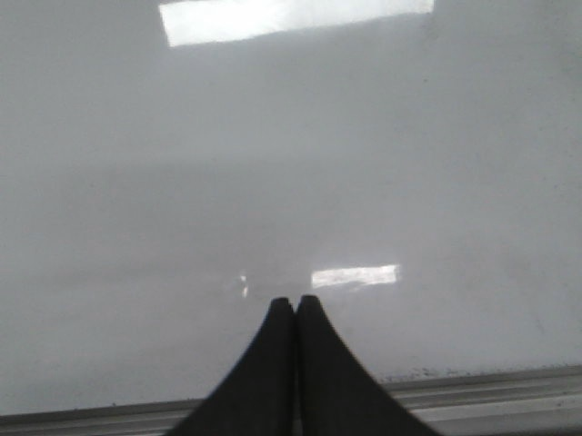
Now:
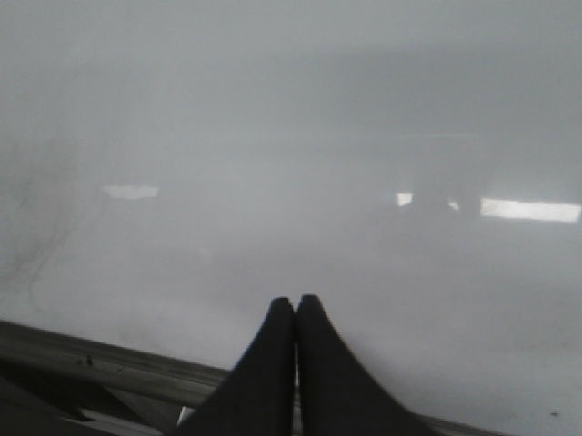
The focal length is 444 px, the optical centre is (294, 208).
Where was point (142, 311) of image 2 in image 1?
out of view
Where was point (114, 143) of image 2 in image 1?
out of view
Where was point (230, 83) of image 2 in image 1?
out of view
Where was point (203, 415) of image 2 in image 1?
on the gripper
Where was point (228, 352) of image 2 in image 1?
out of view
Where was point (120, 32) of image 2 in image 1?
out of view
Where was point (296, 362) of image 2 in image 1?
on the gripper
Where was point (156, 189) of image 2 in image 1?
out of view
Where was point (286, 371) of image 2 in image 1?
on the gripper
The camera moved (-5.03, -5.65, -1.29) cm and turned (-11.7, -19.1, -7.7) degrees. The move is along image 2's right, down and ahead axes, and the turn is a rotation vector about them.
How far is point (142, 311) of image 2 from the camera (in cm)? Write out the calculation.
Same point in image 1: out of view, so can't triangulate
Estimated depth ≈ 21.1 cm
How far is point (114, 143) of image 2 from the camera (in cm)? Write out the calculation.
Same point in image 1: out of view, so can't triangulate
Estimated depth ≈ 20.3 cm
